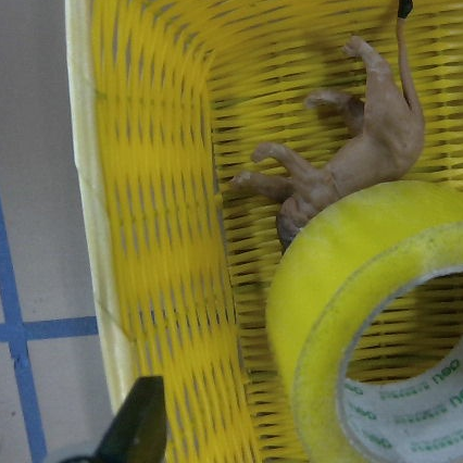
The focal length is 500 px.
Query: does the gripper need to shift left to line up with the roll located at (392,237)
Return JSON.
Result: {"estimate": false}
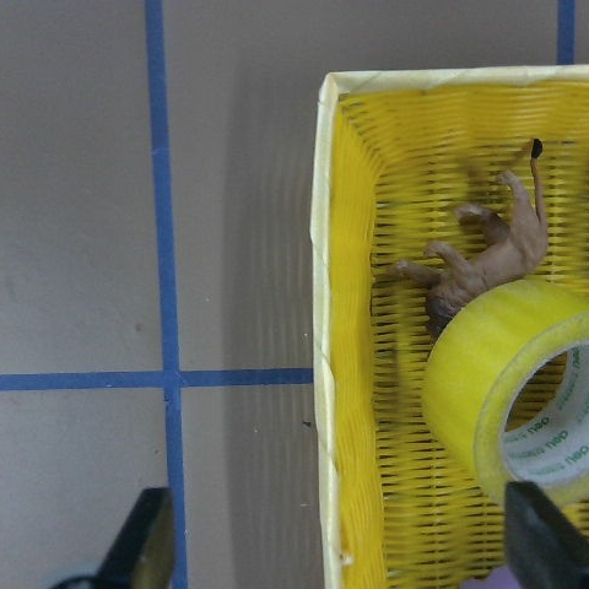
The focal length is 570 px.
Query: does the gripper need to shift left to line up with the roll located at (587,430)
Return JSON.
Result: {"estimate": false}
